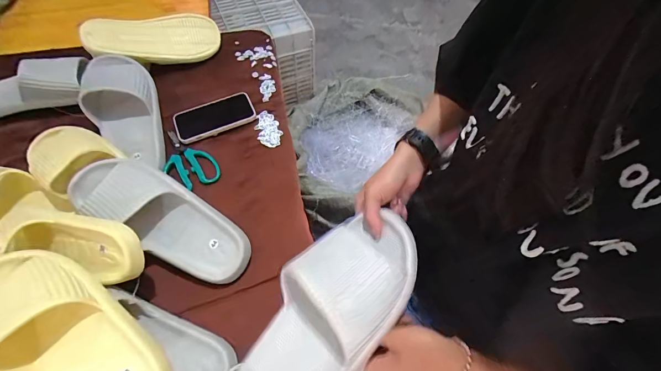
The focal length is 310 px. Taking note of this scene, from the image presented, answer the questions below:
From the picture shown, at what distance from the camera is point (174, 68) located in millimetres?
667

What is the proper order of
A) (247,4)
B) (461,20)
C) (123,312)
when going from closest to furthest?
(123,312)
(247,4)
(461,20)

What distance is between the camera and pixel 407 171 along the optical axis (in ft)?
1.31

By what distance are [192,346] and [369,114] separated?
895 mm

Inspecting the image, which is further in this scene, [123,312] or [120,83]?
[120,83]

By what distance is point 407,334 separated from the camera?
0.34 meters

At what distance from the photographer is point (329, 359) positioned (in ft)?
1.03

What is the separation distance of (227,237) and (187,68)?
413mm

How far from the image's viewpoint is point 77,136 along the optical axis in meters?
0.52

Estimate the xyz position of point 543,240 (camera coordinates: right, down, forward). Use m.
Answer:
(0.167, 0.044, 0.246)

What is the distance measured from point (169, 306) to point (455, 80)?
49.5 cm

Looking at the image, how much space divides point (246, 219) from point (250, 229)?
0.02 metres

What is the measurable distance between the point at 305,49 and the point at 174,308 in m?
0.81

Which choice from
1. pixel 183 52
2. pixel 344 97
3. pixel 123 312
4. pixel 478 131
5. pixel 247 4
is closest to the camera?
pixel 478 131

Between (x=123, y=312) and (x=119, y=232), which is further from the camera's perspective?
(x=119, y=232)

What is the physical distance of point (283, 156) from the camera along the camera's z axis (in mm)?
592

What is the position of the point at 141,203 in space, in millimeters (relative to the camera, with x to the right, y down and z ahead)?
(-260, 25, 431)

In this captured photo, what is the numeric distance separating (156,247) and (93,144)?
0.23 metres

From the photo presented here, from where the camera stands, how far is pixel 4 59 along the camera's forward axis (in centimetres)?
65.0

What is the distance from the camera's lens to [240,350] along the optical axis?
1.353 ft

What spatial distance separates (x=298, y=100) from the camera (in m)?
1.12

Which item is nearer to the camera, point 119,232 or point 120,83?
point 119,232

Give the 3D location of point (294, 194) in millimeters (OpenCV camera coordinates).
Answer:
(-64, 15, 564)
